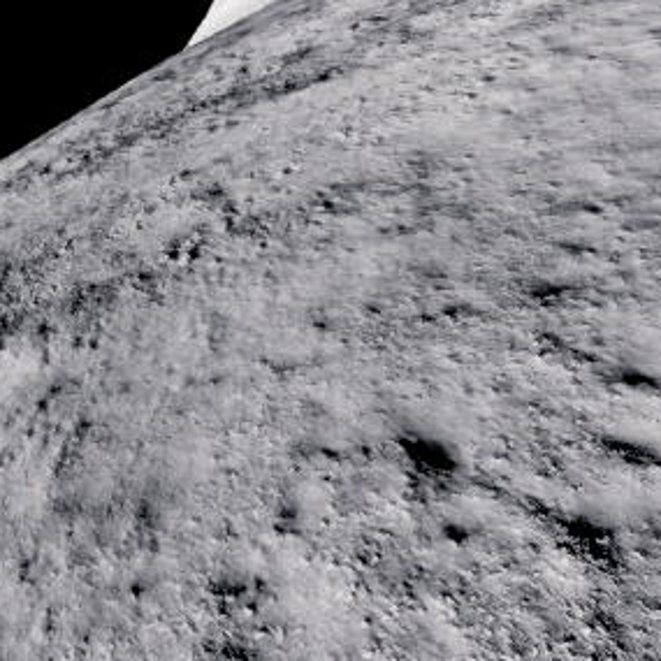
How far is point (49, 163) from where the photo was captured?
153 ft

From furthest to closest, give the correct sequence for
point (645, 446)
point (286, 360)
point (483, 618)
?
point (286, 360)
point (645, 446)
point (483, 618)

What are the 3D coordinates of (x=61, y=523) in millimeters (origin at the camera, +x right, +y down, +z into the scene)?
(-4080, 2933, 11057)

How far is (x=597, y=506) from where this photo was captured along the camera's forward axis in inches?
290

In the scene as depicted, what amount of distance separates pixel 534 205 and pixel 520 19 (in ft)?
34.0

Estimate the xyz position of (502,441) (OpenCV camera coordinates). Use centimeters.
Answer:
(199, 132, 861)

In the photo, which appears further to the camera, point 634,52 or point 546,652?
point 634,52

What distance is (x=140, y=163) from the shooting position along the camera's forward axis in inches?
1183

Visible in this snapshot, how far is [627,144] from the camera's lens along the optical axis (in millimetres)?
12670

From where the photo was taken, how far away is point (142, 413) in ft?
41.6

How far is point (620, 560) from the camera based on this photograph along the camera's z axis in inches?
268

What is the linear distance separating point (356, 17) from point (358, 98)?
13.6 metres

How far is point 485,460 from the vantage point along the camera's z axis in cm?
849

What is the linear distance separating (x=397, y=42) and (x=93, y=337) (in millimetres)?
15100

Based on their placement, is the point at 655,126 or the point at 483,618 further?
the point at 655,126

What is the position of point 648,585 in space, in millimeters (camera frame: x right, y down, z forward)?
(2815, 2278, 6508)

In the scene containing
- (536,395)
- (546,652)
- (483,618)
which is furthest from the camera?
(536,395)

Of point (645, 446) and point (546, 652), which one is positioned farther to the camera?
point (645, 446)

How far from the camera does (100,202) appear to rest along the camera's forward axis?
89.4ft

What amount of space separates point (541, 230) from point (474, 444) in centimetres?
450

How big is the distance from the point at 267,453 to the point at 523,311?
4064mm

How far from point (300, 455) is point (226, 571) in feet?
6.16

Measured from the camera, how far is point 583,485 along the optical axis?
7.64 metres
